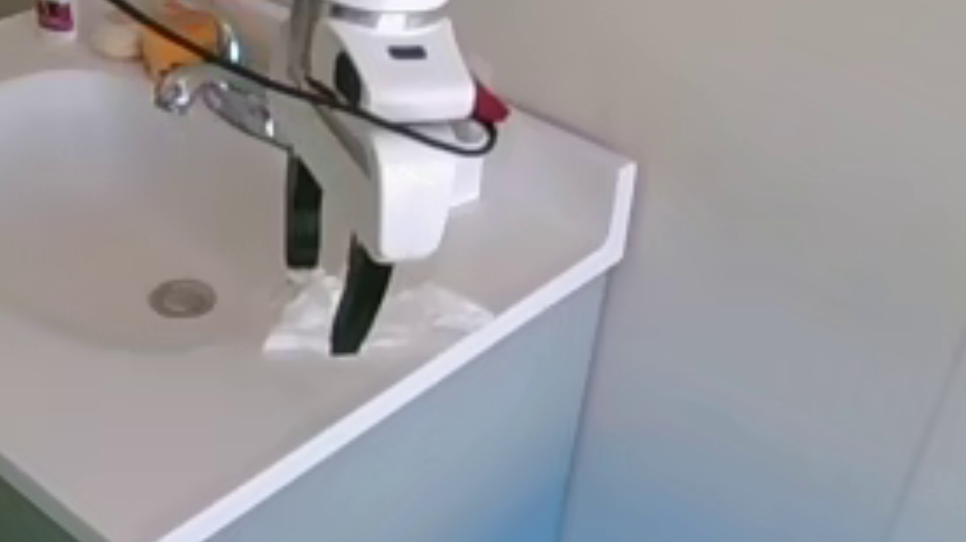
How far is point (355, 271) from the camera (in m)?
0.798
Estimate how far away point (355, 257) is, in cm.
79.4
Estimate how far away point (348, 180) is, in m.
0.777
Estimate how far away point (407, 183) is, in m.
0.730
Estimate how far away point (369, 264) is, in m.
0.797
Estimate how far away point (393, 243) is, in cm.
74.4
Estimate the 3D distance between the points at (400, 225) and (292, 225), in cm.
16.3
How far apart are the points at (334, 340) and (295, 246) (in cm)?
8.9
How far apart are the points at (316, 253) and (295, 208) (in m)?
0.039
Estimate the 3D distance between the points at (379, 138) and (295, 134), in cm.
14.0
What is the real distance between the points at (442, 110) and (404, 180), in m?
0.042
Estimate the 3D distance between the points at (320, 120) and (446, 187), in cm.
10.9
